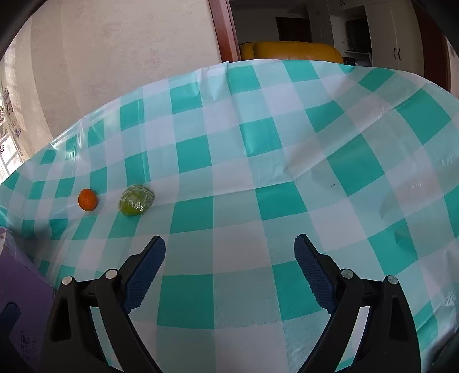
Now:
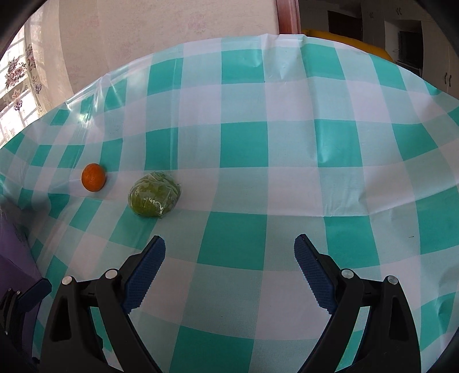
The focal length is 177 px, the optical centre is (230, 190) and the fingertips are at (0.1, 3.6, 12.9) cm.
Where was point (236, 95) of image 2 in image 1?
[184, 121]
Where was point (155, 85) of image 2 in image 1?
[126, 122]
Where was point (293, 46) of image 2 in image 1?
[220, 73]
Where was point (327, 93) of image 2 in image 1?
[247, 102]
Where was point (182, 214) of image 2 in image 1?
[157, 208]
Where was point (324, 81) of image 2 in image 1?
[244, 94]
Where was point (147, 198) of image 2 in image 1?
[132, 200]
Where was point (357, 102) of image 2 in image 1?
[272, 102]
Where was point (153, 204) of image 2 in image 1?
[136, 204]
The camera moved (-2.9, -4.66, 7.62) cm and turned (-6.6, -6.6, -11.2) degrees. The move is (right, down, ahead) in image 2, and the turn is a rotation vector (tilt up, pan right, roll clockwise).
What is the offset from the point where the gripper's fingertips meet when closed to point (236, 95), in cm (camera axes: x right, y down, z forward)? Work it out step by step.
Same point in image 1: (184, 121)
Lens distortion: too large to triangulate
Depth ≈ 19.9 cm
Right of the camera ≈ 0.8 cm
Down from the camera ≈ -11.9 cm
From the fingertips = (right, down, depth) − fingertips = (0.8, -11.9, 19.9) − (0.1, 3.6, 12.9) = (0.7, -15.5, 7.0) cm
Would the fingertips close on that exact spot? no
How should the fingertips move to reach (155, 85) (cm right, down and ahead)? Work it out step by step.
Same point in image 1: (126, 122)
Lens distortion: too large to triangulate
Depth ≈ 21.2 cm
Right of the camera ≈ -11.1 cm
Down from the camera ≈ -15.6 cm
From the fingertips = (right, down, depth) − fingertips = (-11.1, -15.6, 21.2) − (0.1, 3.6, 12.9) = (-11.2, -19.2, 8.3) cm
Would the fingertips close on that exact spot? no
